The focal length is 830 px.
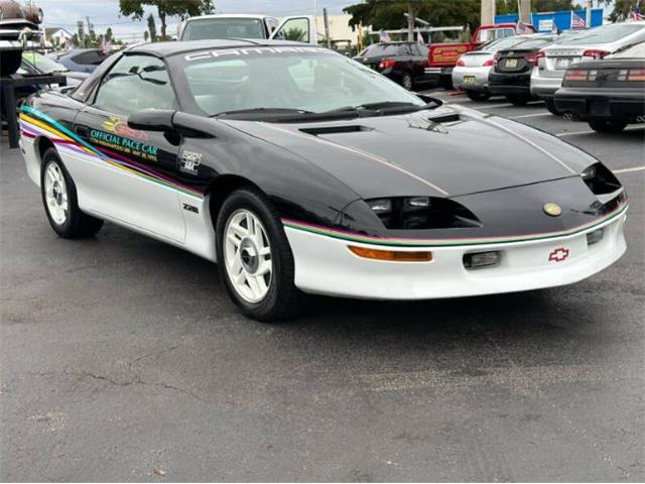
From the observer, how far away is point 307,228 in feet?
11.9

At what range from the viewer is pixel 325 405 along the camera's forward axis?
3.15 m

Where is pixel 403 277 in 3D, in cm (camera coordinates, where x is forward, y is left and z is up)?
(349, -34, -15)

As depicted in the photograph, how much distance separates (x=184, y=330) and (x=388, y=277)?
1131 mm

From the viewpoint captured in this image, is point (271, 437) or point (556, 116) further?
point (556, 116)

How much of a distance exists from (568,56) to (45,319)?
33.9ft

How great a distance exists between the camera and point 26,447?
291 cm

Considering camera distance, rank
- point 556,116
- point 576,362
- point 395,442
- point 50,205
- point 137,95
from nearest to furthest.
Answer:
1. point 395,442
2. point 576,362
3. point 137,95
4. point 50,205
5. point 556,116

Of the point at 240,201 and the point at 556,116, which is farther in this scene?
the point at 556,116

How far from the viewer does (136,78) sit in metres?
5.20

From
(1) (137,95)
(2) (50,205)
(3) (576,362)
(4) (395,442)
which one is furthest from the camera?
(2) (50,205)

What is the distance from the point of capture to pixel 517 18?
1839 inches

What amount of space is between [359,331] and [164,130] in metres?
1.53

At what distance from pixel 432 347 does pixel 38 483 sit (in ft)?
5.77

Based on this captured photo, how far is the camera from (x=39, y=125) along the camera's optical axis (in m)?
5.96

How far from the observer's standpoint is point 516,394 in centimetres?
318

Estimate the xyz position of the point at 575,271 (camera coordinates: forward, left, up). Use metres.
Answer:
(3.65, -1.11, -0.13)

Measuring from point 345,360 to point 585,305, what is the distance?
4.51ft

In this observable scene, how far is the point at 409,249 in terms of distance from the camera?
11.3ft

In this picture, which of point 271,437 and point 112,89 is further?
point 112,89

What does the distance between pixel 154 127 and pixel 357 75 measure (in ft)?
4.49

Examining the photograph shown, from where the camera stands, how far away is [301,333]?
12.9 feet

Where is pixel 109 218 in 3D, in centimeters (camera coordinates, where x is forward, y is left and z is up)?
(521, 133, 15)
